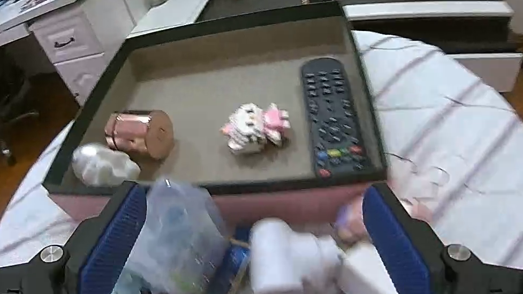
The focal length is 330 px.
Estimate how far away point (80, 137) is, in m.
0.299
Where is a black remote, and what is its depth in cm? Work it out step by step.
Location: (334, 126)
Edges: (308, 123), (354, 110)
Size in pixels = √((354 − 308)² + (123 − 110)²) = 48 px
Real size ≈ 4.1 cm
Depth = focal length × real size ÷ size in pixels = 330 × 4.1 ÷ 48 = 28.2 cm
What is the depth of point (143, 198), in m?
0.110
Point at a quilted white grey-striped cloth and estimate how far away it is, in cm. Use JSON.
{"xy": [465, 155], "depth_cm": 22.6}
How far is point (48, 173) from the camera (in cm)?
24.9
